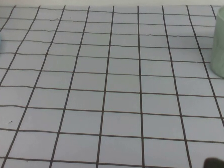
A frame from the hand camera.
1. Check whether the distance from the camera to the surface at (102, 74) is below 20 cm. True or false?
false
2. For this photo, is the surface at (33, 2) or the surface at (217, 22) closer to the camera?
the surface at (217, 22)
3. How far is the surface at (30, 154) located from the surface at (176, 6)?
38.5 cm
4. Compared with the surface at (30, 154), is the surface at (176, 6) closer to the camera? True or false?
false
